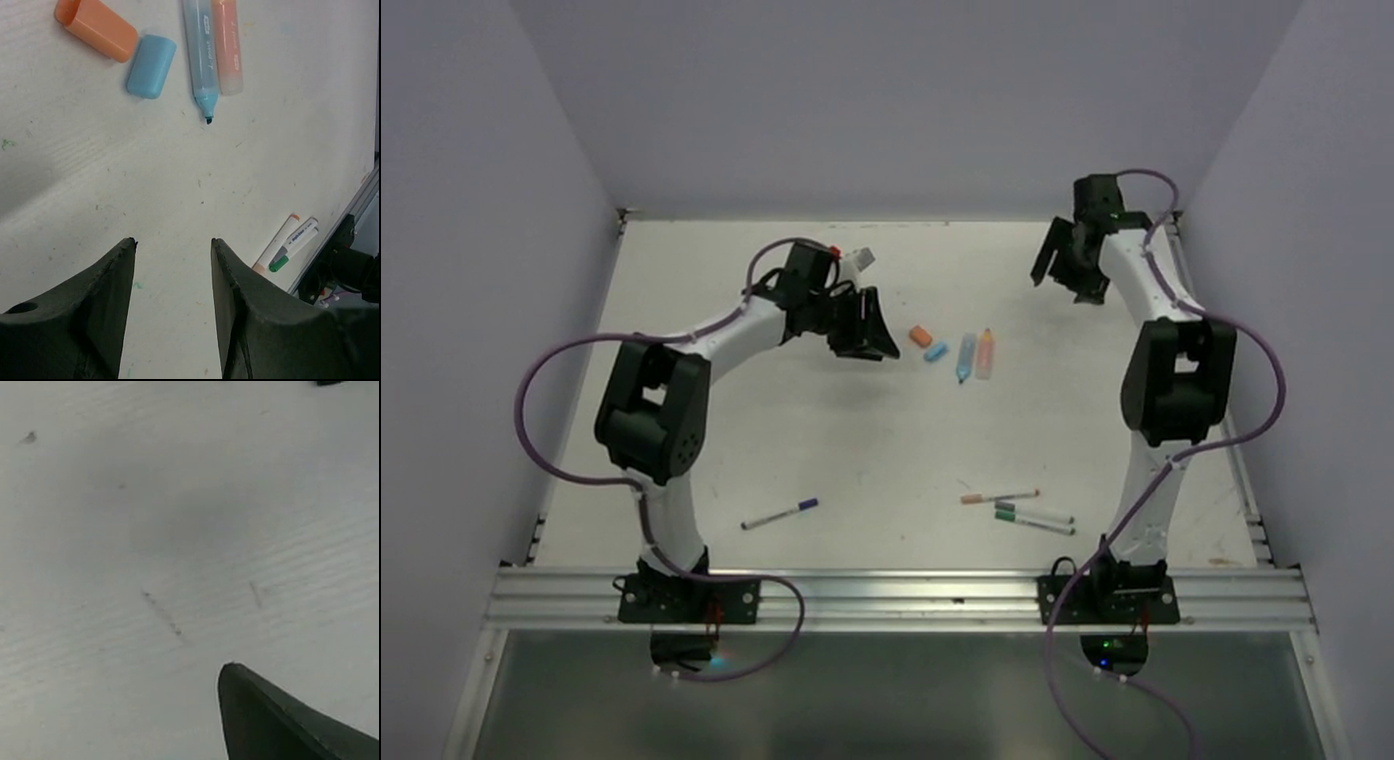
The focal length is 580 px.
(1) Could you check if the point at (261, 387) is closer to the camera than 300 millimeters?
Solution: Yes.
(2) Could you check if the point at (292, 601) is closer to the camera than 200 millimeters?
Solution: No.
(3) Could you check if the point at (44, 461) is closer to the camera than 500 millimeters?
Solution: Yes.
